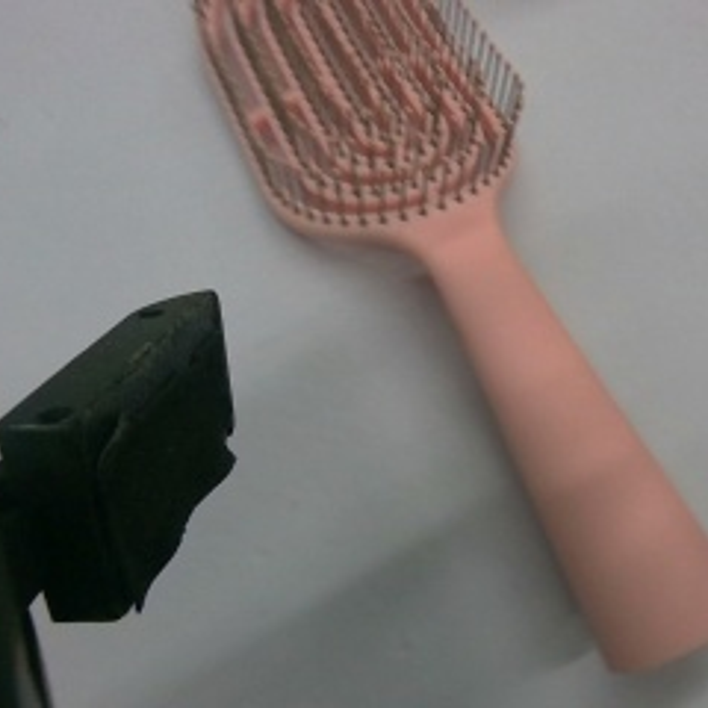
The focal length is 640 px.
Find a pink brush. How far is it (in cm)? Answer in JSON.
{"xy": [373, 89], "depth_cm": 18.7}
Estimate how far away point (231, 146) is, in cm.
19.2
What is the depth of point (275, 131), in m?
0.19
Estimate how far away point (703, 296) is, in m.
0.18
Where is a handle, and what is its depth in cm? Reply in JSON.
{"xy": [653, 582], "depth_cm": 12.4}
